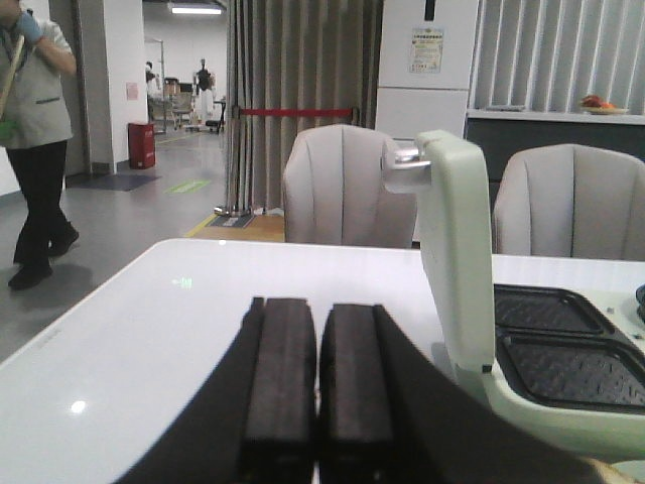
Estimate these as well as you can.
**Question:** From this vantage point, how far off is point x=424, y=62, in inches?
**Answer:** approx. 121.0 in

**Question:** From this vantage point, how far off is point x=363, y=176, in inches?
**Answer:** approx. 68.6 in

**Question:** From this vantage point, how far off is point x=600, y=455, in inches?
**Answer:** approx. 14.8 in

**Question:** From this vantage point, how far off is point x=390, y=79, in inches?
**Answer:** approx. 123.6 in

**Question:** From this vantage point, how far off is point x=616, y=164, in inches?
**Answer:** approx. 51.8 in

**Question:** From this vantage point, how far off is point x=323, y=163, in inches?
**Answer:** approx. 67.6 in

